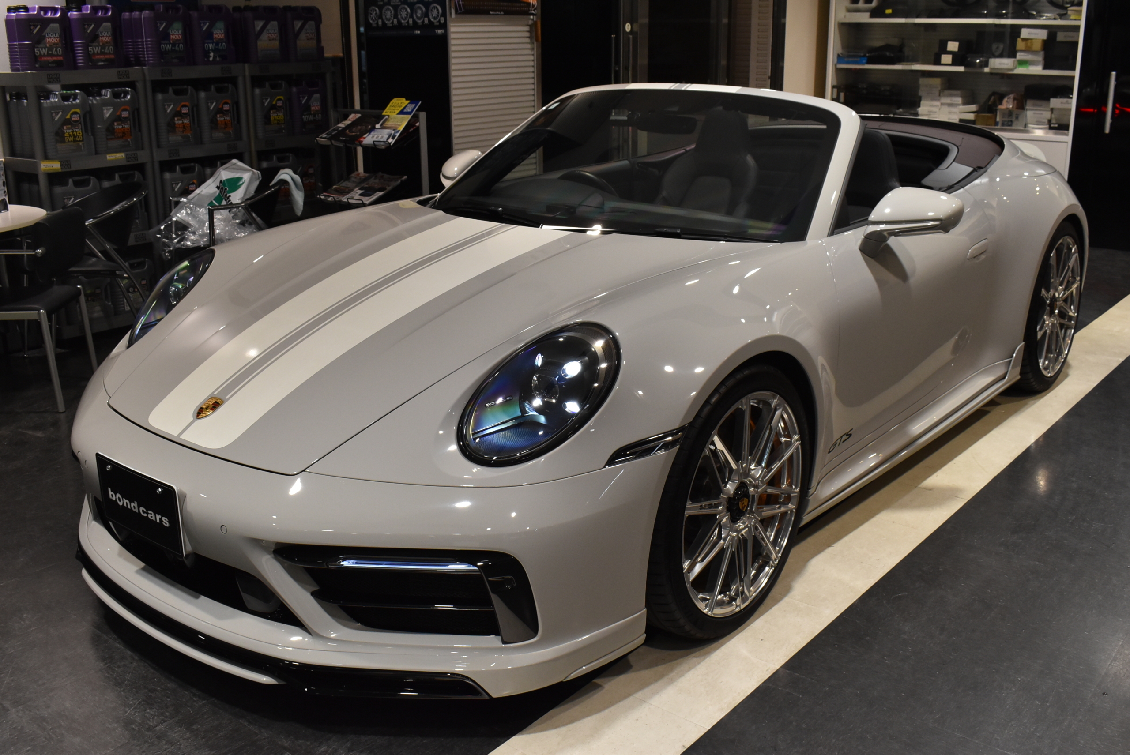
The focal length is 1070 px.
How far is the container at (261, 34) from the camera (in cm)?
582.8
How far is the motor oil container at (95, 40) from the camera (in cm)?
533.0
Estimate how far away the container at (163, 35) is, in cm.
540.1
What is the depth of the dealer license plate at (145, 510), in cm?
228.0
